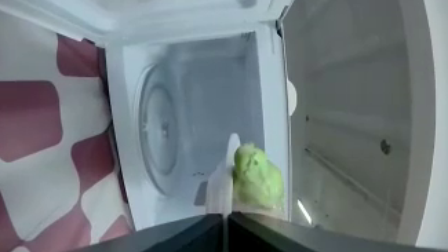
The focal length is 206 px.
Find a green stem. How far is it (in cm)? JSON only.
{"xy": [257, 176], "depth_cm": 11.5}
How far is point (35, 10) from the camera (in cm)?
14.0
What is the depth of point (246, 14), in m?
0.214
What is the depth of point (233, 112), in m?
0.521
